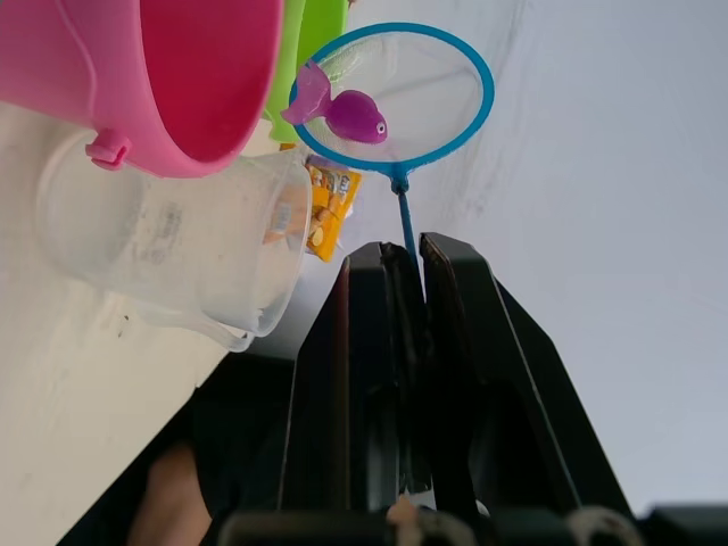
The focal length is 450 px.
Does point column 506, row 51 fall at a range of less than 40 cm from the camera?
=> No.
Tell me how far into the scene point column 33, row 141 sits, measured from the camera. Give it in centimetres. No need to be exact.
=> 19 cm.
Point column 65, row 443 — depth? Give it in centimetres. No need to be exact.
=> Looks like 29 cm.
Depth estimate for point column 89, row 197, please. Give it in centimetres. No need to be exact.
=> It's 22 cm away.
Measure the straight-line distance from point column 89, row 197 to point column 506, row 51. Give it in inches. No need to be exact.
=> About 26 in apart.
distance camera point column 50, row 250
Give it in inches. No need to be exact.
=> It's about 9 in away.
